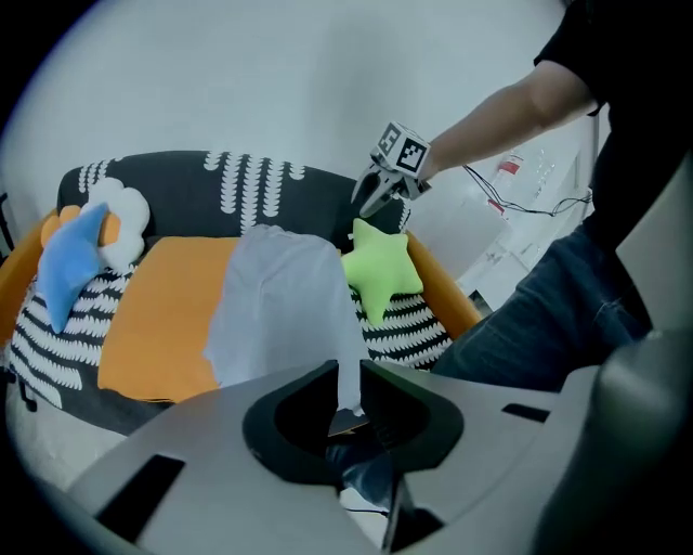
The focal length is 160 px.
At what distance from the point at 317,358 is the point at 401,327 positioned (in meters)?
0.34

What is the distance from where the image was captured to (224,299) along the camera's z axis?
21.7 centimetres

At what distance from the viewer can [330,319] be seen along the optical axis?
0.28 meters

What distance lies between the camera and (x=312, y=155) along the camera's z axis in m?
0.48

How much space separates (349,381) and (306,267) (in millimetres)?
224

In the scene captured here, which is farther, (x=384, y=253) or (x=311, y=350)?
(x=384, y=253)

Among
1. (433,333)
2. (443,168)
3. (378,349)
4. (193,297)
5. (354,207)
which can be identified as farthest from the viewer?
(354,207)

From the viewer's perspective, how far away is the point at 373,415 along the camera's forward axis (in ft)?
0.27

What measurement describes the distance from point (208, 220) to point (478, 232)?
3.936 feet

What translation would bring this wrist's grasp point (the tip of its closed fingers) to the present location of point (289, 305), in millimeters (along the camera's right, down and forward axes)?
(-100, -11, 146)

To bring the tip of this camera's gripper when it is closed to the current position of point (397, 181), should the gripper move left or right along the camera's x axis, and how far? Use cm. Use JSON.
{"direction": "right", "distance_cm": 9.3}

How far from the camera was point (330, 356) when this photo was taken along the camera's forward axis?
239 millimetres

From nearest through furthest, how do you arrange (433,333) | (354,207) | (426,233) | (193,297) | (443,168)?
1. (193,297)
2. (443,168)
3. (433,333)
4. (354,207)
5. (426,233)

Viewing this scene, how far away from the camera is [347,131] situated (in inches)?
17.51

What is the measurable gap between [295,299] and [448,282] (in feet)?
1.77

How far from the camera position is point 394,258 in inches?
20.63

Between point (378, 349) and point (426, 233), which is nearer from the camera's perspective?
point (378, 349)

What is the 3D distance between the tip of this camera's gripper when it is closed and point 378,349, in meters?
0.35

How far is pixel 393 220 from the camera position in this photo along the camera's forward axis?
67.4cm

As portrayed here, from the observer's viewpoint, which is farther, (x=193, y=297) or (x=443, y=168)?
(x=443, y=168)

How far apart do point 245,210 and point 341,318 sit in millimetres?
461

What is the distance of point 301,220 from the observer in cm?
54.5

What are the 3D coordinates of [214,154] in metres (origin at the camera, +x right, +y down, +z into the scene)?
(-0.413, -0.392, 0.357)

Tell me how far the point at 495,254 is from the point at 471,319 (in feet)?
2.06

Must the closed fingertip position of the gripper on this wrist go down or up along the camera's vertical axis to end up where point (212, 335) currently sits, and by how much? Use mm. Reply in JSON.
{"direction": "down", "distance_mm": 24}

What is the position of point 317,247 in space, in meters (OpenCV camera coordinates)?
(-0.069, -0.076, 0.391)

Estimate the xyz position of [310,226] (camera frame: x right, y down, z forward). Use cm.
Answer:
(-12.9, -19.1, 56.7)
